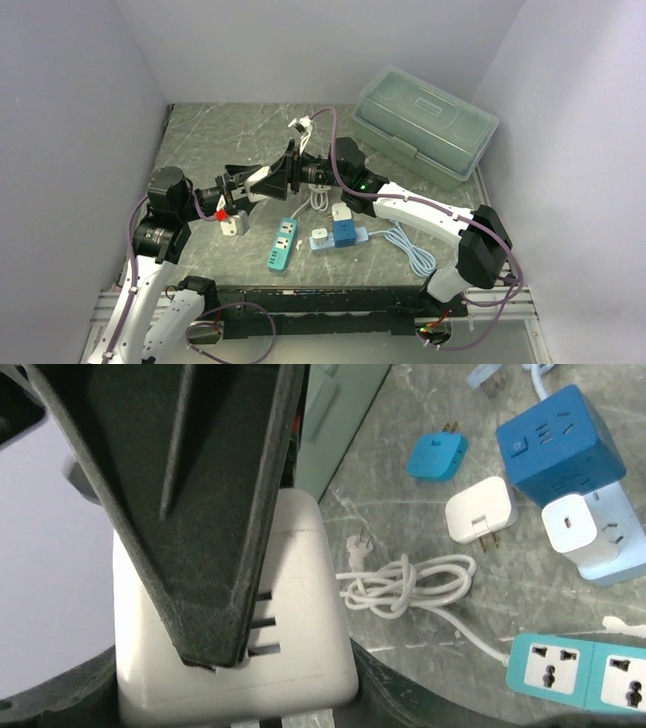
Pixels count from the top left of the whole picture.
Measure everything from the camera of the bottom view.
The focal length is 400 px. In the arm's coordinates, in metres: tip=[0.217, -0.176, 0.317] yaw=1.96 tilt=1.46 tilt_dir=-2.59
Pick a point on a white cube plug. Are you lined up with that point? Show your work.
White cube plug: pixel (304, 617)
Spot straight below the gripper: (590, 721)
Offset right in the image ≈ 0.049 m (measured parallel to the ground, though from here the point appears left of the landing spot)
Offset up in the image ≈ -0.015 m (measured parallel to the ground, though from here the point appears above the landing spot)
Image right, in the arm's axes = (cos(yaw), sin(yaw)) = (cos(1.96), sin(1.96)) = (-0.379, 0.925)
Image up, in the arm's axes = (-sin(yaw), cos(yaw)) = (-0.925, -0.379)
Move = offset right × image right + offset up × image up = 0.049 × (-0.379, 0.925) + (-0.015) × (-0.925, -0.379) = (-0.005, 0.051) m
Target = tip + move = (0.217, -0.176) + (-0.005, 0.051) = (0.212, -0.125) m
Length of the move = √((-0.005)² + 0.051²) = 0.051 m
Lined up (within 0.02 m)? 0.051 ≥ 0.02, so no
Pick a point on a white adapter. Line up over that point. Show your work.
White adapter: pixel (480, 514)
Spot straight below the gripper: (590, 721)
Offset right in the image ≈ -0.025 m
Offset up in the image ≈ 0.204 m
Image right, in the arm's axes = (cos(yaw), sin(yaw)) = (cos(1.96), sin(1.96)) = (-0.379, 0.925)
Image up, in the arm's axes = (-sin(yaw), cos(yaw)) = (-0.925, -0.379)
Move = offset right × image right + offset up × image up = -0.025 × (-0.379, 0.925) + 0.204 × (-0.925, -0.379) = (-0.179, -0.100) m
Target = tip + move = (0.217, -0.176) + (-0.179, -0.100) = (0.038, -0.276) m
Length of the move = √((-0.179)² + (-0.100)²) = 0.205 m
Lined up already (within 0.02 m)? 0.205 ≥ 0.02, so no
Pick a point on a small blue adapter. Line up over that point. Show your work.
Small blue adapter: pixel (436, 455)
Spot straight below the gripper: (590, 721)
Offset right in the image ≈ -0.052 m
Offset up in the image ≈ 0.307 m
Image right, in the arm's axes = (cos(yaw), sin(yaw)) = (cos(1.96), sin(1.96)) = (-0.379, 0.925)
Image up, in the arm's axes = (-sin(yaw), cos(yaw)) = (-0.925, -0.379)
Move = offset right × image right + offset up × image up = -0.052 × (-0.379, 0.925) + 0.307 × (-0.925, -0.379) = (-0.264, -0.164) m
Target = tip + move = (0.217, -0.176) + (-0.264, -0.164) = (-0.047, -0.340) m
Length of the move = √((-0.264)² + (-0.164)²) = 0.311 m
Lined up already (within 0.02 m)? 0.311 ≥ 0.02, so no
